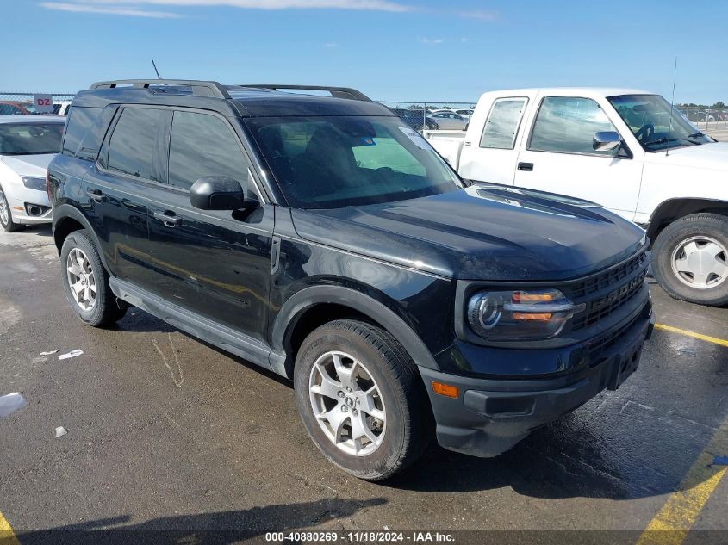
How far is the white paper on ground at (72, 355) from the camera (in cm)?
468.0
